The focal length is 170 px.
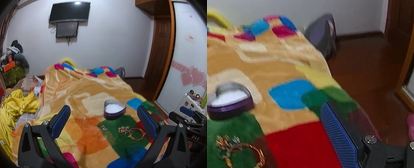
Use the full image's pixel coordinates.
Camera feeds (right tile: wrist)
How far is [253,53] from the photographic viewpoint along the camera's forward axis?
1.724 ft

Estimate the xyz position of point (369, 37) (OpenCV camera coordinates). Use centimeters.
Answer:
(82.6, -57.2, 214.9)

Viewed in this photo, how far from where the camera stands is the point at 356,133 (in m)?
0.102

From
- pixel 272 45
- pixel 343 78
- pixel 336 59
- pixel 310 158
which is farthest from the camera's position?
pixel 336 59

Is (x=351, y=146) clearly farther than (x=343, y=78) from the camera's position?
No

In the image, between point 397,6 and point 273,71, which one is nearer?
point 273,71

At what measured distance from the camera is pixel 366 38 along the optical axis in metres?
2.122

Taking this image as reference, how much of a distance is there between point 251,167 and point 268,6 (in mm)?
1554

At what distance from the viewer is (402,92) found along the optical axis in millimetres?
1194

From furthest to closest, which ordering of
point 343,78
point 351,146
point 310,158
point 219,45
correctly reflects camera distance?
point 343,78 → point 219,45 → point 310,158 → point 351,146

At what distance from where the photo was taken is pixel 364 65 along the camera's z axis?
1.640 m

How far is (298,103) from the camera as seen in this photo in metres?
0.361

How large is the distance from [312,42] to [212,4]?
1.015 meters

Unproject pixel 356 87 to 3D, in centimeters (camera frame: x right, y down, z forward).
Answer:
(37.9, 3.5, 137.9)

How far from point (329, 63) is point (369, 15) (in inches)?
36.55

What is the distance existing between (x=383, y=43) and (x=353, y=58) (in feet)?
2.143

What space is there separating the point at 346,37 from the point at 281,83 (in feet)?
5.814

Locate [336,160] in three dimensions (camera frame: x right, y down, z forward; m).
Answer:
(0.049, 0.123, 0.255)

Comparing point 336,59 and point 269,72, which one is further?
point 336,59

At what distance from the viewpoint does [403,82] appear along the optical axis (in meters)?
1.179

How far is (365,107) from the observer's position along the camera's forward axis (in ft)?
3.954

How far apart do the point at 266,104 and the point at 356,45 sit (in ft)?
5.869

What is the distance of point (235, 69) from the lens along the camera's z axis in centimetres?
45.2
